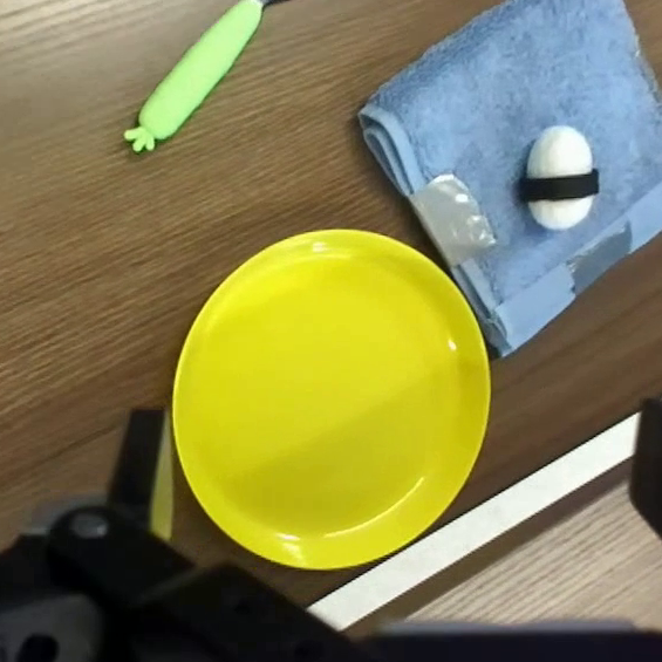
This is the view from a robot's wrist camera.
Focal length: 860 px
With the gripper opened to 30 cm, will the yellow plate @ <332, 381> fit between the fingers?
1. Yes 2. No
1
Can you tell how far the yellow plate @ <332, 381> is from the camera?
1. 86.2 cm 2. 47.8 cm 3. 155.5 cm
2
